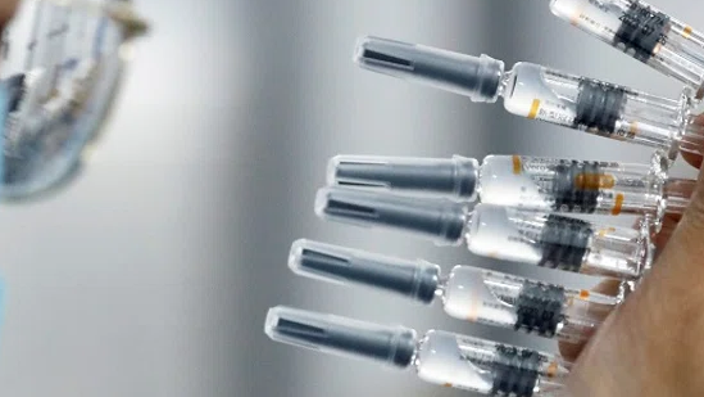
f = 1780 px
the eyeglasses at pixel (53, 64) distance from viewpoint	15.9 inches
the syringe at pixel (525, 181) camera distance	15.5 inches
